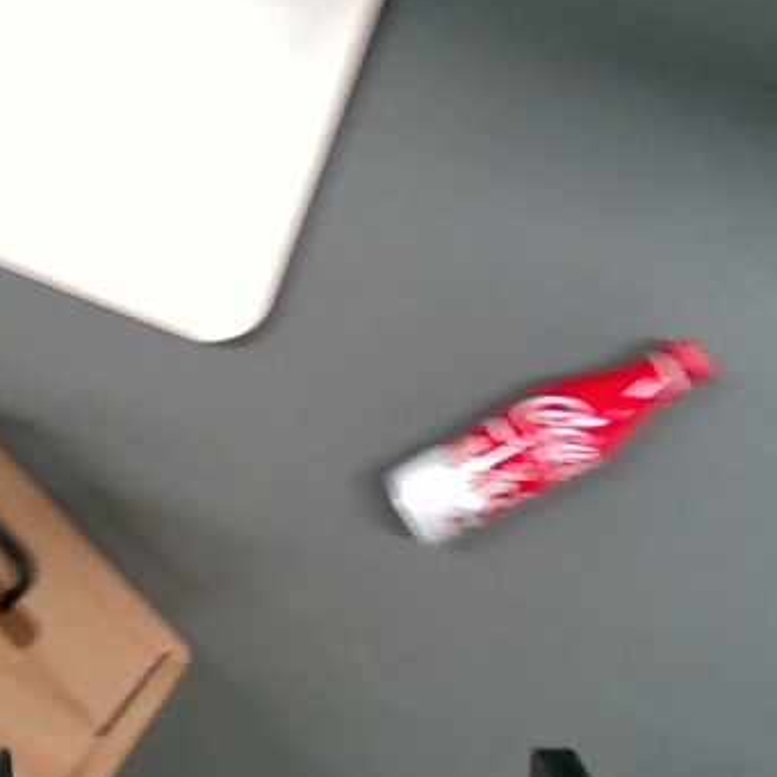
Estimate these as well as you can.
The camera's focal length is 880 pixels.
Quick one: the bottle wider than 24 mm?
Yes
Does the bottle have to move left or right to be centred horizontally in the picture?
Left
